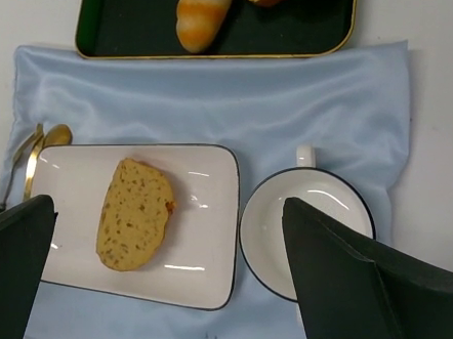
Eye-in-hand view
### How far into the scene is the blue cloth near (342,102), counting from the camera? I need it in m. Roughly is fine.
0.35 meters

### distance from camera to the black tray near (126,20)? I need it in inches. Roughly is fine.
19 inches

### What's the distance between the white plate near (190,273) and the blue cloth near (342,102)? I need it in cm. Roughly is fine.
21 centimeters

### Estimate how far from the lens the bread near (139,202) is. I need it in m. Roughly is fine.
0.40 meters

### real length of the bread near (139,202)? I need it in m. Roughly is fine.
0.11 meters

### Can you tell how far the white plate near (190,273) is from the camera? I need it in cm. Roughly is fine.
38 centimeters

